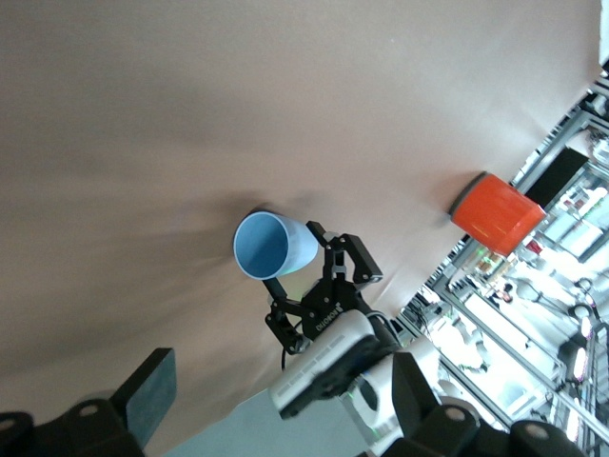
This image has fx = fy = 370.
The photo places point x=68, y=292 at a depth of 13.1 inches.
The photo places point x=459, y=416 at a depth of 4.1 inches.
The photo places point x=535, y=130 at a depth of 47.2 inches.
